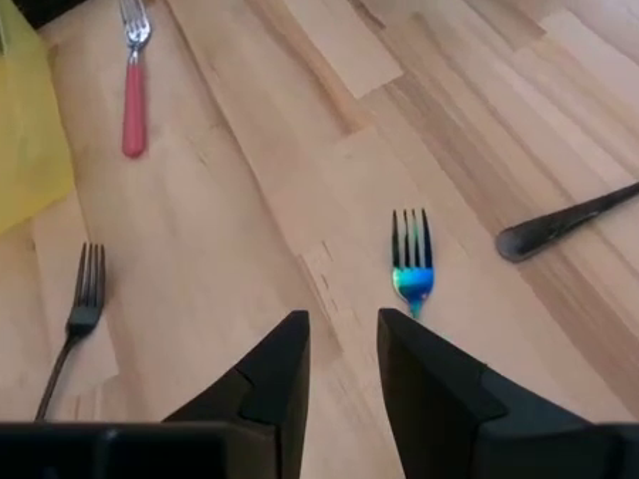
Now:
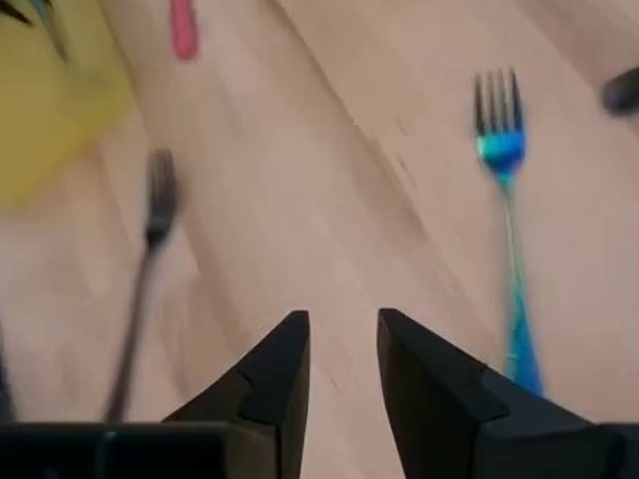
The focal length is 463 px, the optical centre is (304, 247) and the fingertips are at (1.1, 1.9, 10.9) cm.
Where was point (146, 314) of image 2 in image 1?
[56, 411]
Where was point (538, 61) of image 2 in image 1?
[446, 207]
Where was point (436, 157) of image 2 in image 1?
[356, 281]
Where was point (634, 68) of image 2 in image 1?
[521, 223]
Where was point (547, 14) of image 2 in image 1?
[454, 168]
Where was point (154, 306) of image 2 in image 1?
[65, 403]
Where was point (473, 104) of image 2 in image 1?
[391, 238]
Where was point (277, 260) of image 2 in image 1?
[198, 365]
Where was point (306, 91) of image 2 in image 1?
[242, 204]
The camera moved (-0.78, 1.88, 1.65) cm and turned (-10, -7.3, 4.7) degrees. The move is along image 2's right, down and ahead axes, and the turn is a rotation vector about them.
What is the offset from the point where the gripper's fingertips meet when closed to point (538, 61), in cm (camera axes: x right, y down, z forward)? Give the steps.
Same point in image 1: (446, 207)
Lens distortion: small
Corrected for the turn = (446, 207) rotated by (10, 7.3, -4.7) degrees = (512, 104)
Parallax in y = 104 - 61 = 43 px
Pixels from centre = 104 - 247 = -143 px
Depth = (focal length · move down - pixels from centre · move ahead) / parallax = (463 · 1.88 - (-143) · 1.65) / 43 = (870.44 - (-235.95)) / 43 = 1106.39 / 43 = 25.7 cm
Right of the camera ≈ 13.1 cm
Down from the camera ≈ -10.4 cm
From the fingertips = (right, down, depth) - fingertips = (13.1, -10.4, 25.7) - (1.1, 1.9, 10.9) = (12.0, -12.3, 14.8) cm
Would the fingertips close on that exact spot? no
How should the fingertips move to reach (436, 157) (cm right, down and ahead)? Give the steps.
Same point in image 1: (356, 281)
Lens distortion: small
Corrected for the turn = (356, 281) rotated by (10, 7.3, -4.7) degrees = (417, 193)
Parallax in y = 193 - 157 = 36 px
Pixels from centre = 193 - 247 = -54 px
Depth = (focal length · move down - pixels from centre · move ahead) / parallax = (463 · 1.88 - (-54) · 1.65) / 36 = (870.44 - (-89.1)) / 36 = 959.54 / 36 = 26.7 cm
Right of the camera = (x - centre x) · depth / focal length = (436 - 304) · 26.7 / 463 = 7.6 cm
Down from the camera = (y - centre y) · depth / focal length = (157 - 247) · 26.7 / 463 = -5.2 cm
From the fingertips = (right, down, depth) - fingertips = (7.6, -5.2, 26.7) - (1.1, 1.9, 10.9) = (6.5, -7.1, 15.8) cm
Would the fingertips close on that exact spot? no
